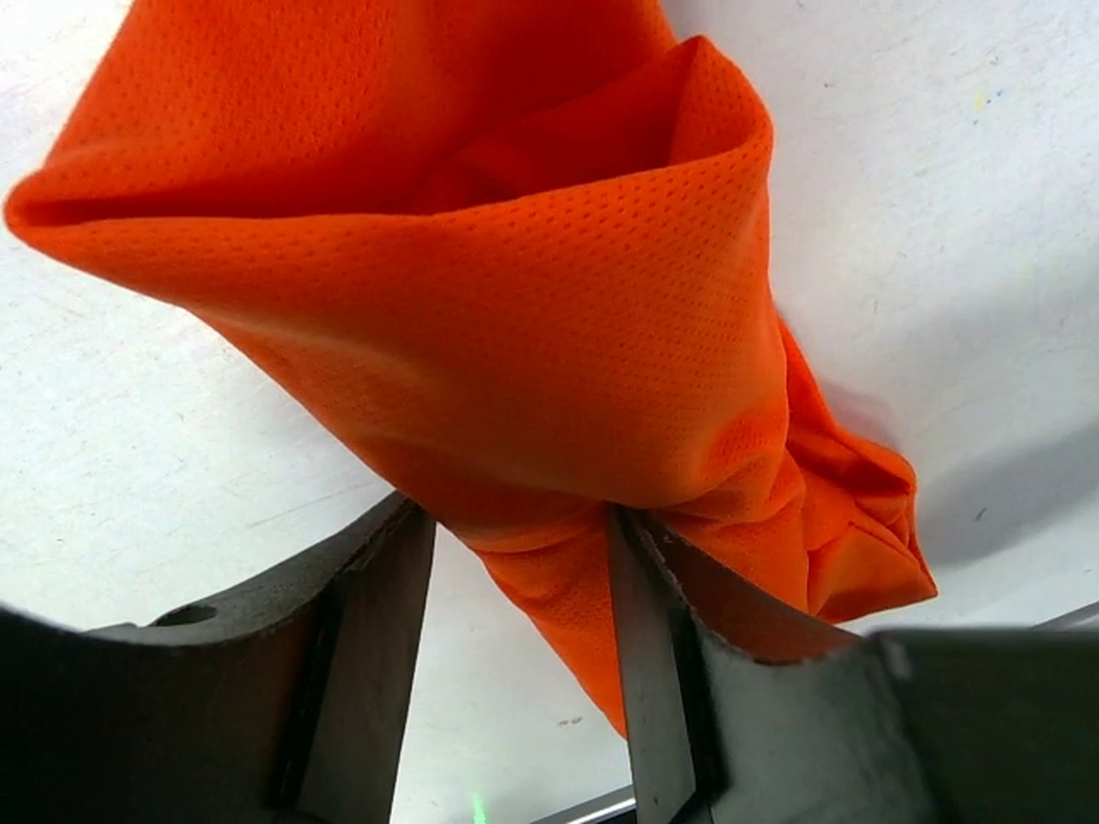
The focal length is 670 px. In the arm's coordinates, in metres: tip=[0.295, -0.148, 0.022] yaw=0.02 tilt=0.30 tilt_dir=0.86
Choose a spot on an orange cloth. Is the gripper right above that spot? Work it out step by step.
Orange cloth: pixel (474, 218)
Spot straight below the gripper: (520, 496)
Offset right in the picture ≈ -0.008 m
Offset up in the picture ≈ 0.076 m
Picture right, in the arm's axes = (cos(yaw), sin(yaw)) = (cos(0.02), sin(0.02)) = (1.000, 0.020)
Picture up, in the arm's axes = (-sin(yaw), cos(yaw)) = (-0.020, 1.000)
Move = offset right × picture right + offset up × picture up = -0.008 × (1.000, 0.020) + 0.076 × (-0.020, 1.000) = (-0.010, 0.076) m
Target = tip + move = (0.295, -0.148) + (-0.010, 0.076) = (0.285, -0.072) m
Length of the move = √((-0.010)² + 0.076²) = 0.077 m
Lined up (within 0.02 m)? 0.077 ≥ 0.02, so no
